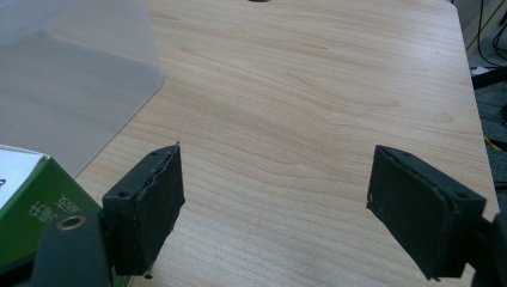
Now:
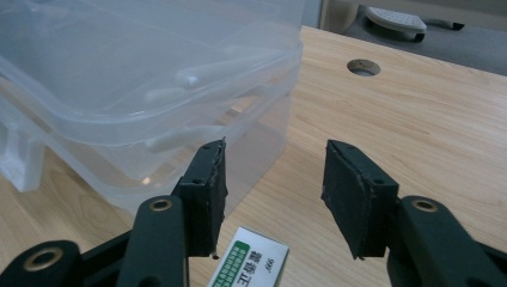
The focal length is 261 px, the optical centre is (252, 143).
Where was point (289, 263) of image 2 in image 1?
hidden
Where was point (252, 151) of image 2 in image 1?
[90, 75]
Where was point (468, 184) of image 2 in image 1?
[366, 90]
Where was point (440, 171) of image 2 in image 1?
[339, 82]
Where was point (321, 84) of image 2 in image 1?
[210, 14]
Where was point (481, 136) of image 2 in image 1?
[376, 45]
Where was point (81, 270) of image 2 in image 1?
on the gripper
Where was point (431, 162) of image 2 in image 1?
[329, 75]
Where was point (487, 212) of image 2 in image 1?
[384, 113]
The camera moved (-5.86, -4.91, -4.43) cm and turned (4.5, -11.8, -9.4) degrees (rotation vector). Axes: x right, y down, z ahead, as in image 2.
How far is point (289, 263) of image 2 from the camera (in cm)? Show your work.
In image 1: hidden, so can't triangulate
Depth ~ 20.8 cm
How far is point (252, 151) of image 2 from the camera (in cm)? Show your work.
In image 1: (90, 75)
Lens distortion: small
Corrected for the turn = (90, 75) rotated by (-4.5, 11.8, 9.4) degrees = (169, 83)
Shift in x = 169 - 252 = -83 px
Pixels from centre = 169 - 252 = -83 px
Depth = (focal length * move right - pixels from centre * move ahead) / shift = (261 * (-5.86) - (-83) * (-4.43)) / (-83) = (-1529.46 - 367.69) / (-83) = -1897.15 / (-83) = 22.9 cm
